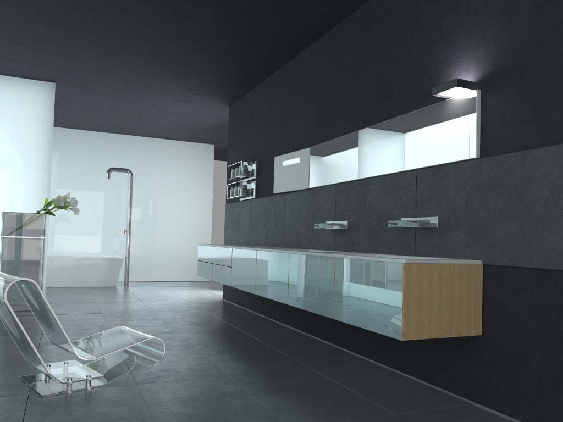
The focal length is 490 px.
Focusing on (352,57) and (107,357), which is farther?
(352,57)

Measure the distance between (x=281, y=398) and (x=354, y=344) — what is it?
67.5 inches

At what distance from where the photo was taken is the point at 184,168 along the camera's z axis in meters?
13.1

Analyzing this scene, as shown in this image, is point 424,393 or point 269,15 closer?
point 424,393

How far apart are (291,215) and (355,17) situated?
104 inches

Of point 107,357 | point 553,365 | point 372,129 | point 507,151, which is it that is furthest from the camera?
point 372,129

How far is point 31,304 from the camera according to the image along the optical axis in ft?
12.8

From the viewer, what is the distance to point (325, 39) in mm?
6105

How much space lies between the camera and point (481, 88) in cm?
376

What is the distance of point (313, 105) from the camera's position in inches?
249

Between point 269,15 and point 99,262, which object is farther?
point 99,262

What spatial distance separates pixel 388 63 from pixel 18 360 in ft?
14.9

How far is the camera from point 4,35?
254 inches

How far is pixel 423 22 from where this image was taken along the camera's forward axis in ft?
14.5

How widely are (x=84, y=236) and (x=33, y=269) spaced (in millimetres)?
4738

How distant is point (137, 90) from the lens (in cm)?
871

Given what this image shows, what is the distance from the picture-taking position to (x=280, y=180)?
22.7ft

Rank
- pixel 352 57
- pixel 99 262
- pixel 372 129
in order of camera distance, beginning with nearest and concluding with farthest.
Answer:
1. pixel 372 129
2. pixel 352 57
3. pixel 99 262

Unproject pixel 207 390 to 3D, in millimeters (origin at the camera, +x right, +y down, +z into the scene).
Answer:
(-578, 1320, 3811)

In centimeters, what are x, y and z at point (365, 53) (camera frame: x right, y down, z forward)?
(91, -182, 525)

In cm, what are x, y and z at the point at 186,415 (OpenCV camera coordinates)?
(-64, 130, 327)

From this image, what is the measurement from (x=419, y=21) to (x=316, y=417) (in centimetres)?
352

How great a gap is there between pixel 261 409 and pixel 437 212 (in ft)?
7.00
